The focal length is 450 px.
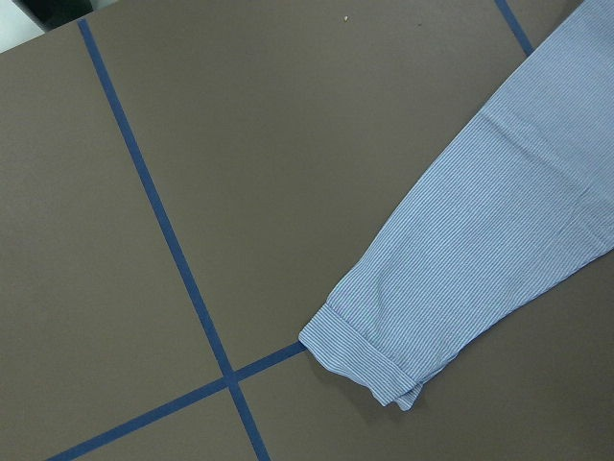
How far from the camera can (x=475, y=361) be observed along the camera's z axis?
0.406m

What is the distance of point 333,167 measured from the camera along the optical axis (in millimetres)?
432

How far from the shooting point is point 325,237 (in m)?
0.424

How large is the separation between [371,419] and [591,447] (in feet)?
0.643

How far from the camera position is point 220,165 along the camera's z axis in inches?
17.13

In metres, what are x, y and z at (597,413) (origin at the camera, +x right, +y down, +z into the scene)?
(0.259, 0.161, 0.397)

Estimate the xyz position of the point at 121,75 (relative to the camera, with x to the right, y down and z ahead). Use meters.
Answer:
(-0.188, -0.159, 0.449)

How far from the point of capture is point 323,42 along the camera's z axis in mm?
449

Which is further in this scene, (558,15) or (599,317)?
(558,15)

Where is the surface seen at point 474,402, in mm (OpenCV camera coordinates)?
(150, 153, 401)

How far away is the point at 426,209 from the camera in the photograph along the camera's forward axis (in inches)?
16.50

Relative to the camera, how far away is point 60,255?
1.399 feet

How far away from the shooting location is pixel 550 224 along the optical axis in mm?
420

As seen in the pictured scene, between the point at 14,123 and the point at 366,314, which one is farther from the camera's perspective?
the point at 14,123

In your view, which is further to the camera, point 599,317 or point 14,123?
point 14,123

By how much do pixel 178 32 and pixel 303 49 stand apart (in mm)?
129

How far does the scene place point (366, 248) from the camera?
423 mm

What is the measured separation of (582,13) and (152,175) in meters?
0.458

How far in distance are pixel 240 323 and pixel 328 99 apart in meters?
0.233

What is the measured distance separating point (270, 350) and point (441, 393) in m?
0.160

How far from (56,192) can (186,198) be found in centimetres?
12.9
